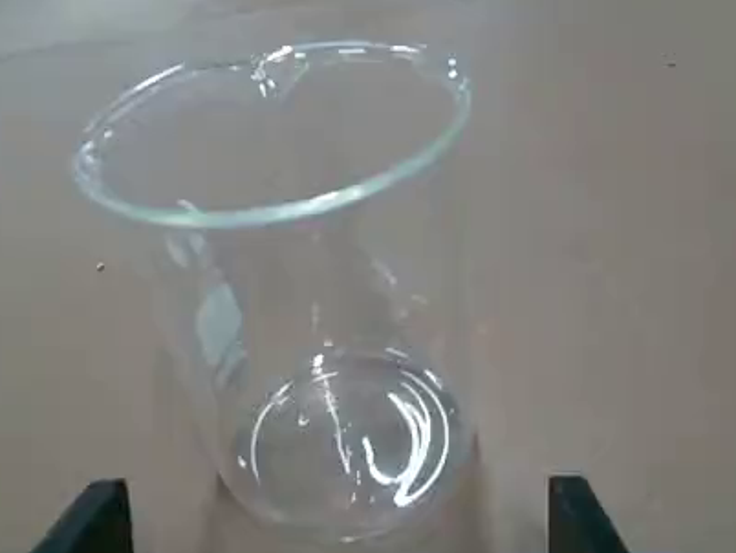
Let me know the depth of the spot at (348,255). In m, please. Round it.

0.26 m

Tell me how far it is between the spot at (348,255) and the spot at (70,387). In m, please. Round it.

0.10 m

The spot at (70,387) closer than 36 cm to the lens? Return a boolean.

true

